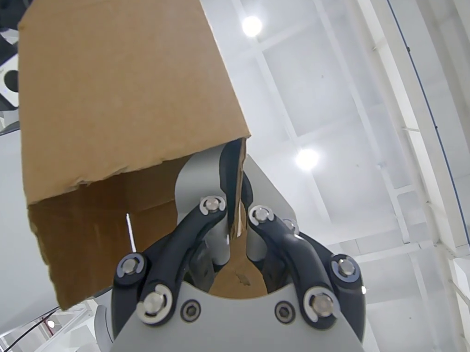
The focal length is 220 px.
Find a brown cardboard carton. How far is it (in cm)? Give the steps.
Pixel: (125, 87)
Opposite edges: (22, 142), (224, 67)
Size in pixels = √((224 − 22)² + (142 − 67)²) = 215 px
Actual size ≈ 9.4 cm
Depth = focal length × actual size / size in pixels = 220 × 9.4 / 215 = 9.6 cm
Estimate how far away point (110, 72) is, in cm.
10.4
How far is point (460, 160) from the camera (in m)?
3.819
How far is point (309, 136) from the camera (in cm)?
480.3
